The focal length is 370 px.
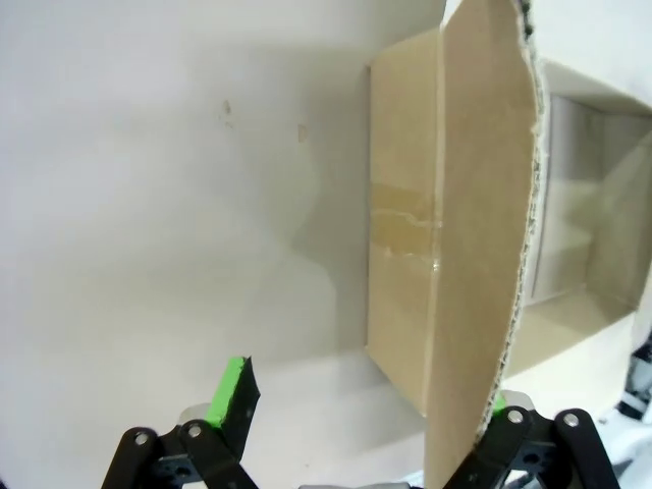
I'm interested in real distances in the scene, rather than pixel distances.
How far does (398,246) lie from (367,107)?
0.371 ft

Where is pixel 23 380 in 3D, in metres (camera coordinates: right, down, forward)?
(-0.263, 0.114, 0.230)

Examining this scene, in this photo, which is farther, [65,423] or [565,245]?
[565,245]

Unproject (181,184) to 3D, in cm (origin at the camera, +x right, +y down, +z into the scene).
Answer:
(-10.2, -4.6, 24.5)

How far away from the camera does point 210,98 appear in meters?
0.237

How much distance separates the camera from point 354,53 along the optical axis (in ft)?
0.855

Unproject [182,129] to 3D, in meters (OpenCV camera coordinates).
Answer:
(-0.100, -0.084, 0.236)

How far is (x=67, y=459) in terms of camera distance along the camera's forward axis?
0.842ft

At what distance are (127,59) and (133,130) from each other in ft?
0.175

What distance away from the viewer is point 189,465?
0.282 ft

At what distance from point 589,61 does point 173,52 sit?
12.73 inches

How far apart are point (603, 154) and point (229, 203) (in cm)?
46.8

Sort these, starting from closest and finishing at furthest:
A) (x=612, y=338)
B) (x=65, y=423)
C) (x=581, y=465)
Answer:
(x=581, y=465)
(x=65, y=423)
(x=612, y=338)

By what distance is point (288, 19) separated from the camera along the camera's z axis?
0.783 ft

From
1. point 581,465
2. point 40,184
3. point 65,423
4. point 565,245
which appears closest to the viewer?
point 581,465

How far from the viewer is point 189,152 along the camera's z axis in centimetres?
24.2

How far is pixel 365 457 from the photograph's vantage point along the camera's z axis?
0.375 m

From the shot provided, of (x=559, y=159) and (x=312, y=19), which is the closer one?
(x=312, y=19)

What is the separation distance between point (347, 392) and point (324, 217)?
173 millimetres

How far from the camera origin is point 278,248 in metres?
0.281

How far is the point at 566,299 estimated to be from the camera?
1.326 feet

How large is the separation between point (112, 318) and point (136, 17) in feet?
0.740

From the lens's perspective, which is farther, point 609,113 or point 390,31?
point 609,113
